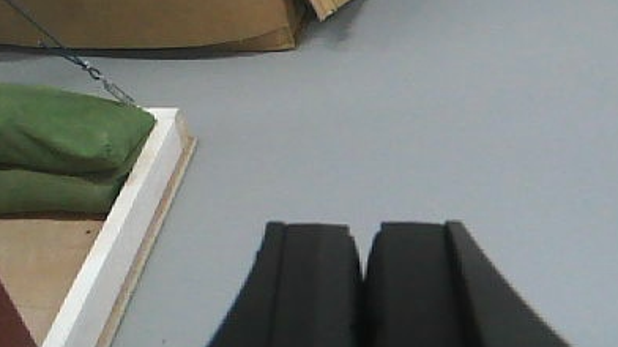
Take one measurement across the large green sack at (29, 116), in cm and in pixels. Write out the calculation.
Actual size: about 15.3 cm
Opposite edges: (25, 167), (32, 85)
Size in pixels = sqrt((32 - 25)^2 + (167 - 85)^2) = 82 px
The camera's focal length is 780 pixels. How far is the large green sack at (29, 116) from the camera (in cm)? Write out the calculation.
Depth = focal length * actual size / size in pixels = 780 * 15.3 / 82 = 145.5 cm
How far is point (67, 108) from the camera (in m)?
1.375
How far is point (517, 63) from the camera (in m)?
1.657
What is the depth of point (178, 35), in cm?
173.6
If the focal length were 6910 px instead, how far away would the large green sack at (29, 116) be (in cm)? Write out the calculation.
Depth = focal length * actual size / size in pixels = 6910 * 15.3 / 82 = 1289.3 cm
